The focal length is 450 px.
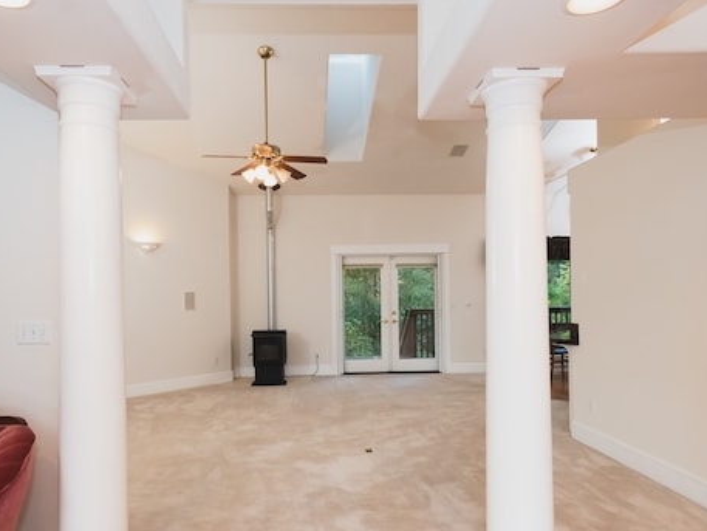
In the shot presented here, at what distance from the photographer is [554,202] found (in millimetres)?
7984

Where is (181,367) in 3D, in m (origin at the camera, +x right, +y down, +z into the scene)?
(-2.42, 1.44, 6.10)

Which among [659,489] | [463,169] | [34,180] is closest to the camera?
[34,180]

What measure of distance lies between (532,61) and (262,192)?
5.75m

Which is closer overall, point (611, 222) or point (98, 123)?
point (98, 123)

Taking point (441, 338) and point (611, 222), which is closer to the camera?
point (611, 222)

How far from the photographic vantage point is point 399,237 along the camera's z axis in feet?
24.3

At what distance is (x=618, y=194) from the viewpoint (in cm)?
362

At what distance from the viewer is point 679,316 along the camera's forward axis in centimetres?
307

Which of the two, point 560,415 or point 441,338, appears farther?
point 441,338

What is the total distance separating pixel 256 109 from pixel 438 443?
161 inches

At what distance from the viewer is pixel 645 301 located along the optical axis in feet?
10.9

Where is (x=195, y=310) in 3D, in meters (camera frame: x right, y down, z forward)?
(-2.28, 0.66, 6.30)

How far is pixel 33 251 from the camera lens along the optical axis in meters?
2.16

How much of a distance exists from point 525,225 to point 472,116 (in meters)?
0.76

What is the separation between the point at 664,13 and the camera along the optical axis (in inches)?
61.3

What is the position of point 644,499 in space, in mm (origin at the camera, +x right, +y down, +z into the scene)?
(1854, 1504, 2915)

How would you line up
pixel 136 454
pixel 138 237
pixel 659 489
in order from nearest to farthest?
pixel 659 489
pixel 136 454
pixel 138 237

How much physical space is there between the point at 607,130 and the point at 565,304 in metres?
4.96

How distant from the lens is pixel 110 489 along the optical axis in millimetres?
1795

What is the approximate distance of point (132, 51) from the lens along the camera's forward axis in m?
1.70

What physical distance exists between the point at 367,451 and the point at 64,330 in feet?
8.98

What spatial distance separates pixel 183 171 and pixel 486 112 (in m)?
5.13
